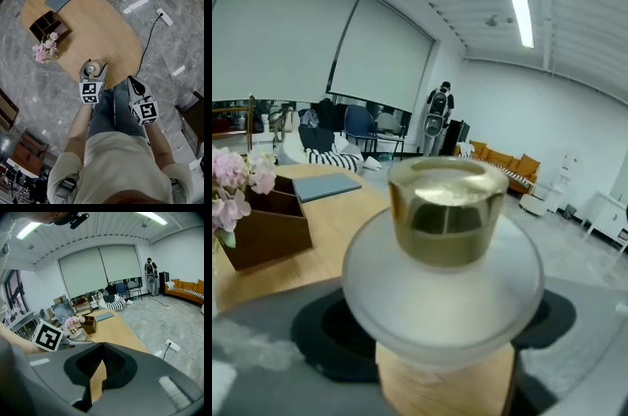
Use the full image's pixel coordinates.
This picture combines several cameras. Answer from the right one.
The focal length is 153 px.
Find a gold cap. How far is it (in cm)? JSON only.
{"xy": [444, 214], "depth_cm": 7.2}
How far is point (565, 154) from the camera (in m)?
2.358
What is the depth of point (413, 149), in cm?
322.4
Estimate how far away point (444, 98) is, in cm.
264.4
